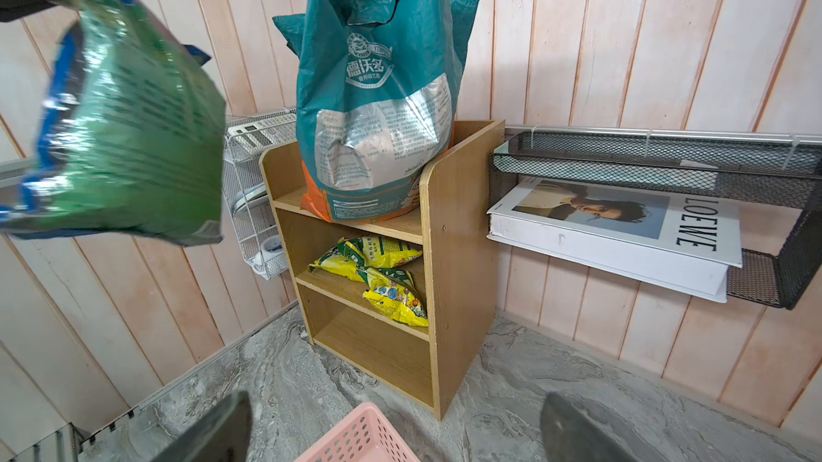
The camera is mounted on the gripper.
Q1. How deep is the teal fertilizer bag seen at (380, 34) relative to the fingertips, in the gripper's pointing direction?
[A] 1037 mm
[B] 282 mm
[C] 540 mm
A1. [B] 282 mm

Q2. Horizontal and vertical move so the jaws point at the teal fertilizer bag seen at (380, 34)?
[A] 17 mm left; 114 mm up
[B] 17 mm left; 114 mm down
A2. [A] 17 mm left; 114 mm up

